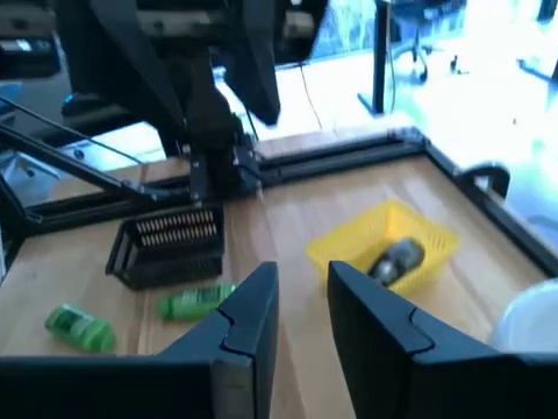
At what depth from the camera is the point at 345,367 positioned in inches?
3.49

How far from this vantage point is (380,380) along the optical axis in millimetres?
69

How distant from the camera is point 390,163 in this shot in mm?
686

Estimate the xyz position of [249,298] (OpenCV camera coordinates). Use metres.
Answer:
(-0.006, 0.019, 0.078)

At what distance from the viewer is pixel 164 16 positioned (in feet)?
0.620

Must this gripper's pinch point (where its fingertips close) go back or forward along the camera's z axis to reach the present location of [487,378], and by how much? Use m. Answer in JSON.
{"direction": "back", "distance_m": 0.069}

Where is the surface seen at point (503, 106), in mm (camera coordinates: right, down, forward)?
(1556, -712, 2599)

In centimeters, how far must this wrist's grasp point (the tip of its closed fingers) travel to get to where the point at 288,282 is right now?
39.3

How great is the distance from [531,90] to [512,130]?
2.204 feet

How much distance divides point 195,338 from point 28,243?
697mm

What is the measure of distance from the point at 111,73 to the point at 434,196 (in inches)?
21.14

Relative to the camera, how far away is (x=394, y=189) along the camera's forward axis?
24.53 inches

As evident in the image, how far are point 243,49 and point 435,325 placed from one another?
0.162m

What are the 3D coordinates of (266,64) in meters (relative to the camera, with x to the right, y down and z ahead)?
(-0.006, -0.068, 0.176)

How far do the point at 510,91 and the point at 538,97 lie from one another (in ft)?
0.613

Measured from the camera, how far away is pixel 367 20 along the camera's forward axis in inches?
130.49

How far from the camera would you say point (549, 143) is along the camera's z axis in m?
2.190

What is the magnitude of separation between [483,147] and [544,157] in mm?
313

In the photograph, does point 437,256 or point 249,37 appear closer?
point 249,37

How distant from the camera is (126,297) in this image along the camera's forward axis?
0.505 metres

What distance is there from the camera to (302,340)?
0.424m

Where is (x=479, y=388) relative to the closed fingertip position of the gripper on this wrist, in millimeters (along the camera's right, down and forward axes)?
(13, 1, -68)

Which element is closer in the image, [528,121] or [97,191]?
[97,191]

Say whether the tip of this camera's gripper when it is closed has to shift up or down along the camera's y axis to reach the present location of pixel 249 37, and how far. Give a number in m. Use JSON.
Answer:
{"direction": "up", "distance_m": 0.101}

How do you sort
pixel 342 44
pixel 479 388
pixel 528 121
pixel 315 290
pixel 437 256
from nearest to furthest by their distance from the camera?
1. pixel 479 388
2. pixel 437 256
3. pixel 315 290
4. pixel 528 121
5. pixel 342 44

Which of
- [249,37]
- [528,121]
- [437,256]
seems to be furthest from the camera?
[528,121]

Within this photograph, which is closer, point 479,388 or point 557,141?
point 479,388
